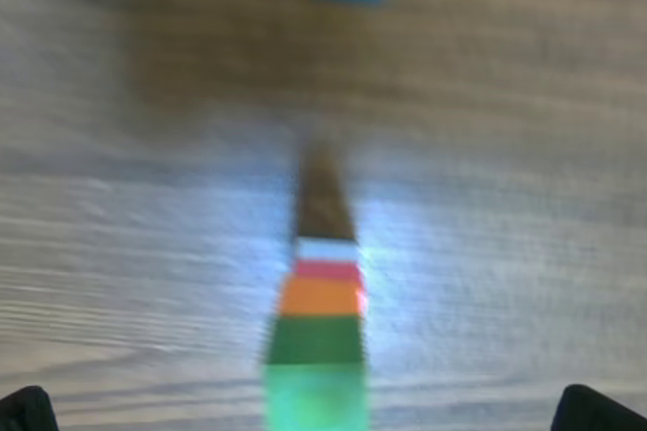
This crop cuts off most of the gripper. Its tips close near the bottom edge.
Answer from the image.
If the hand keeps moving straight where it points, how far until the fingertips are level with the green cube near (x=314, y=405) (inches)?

That'd be 0.8 inches.

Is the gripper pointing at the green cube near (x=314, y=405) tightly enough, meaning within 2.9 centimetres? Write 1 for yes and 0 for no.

1

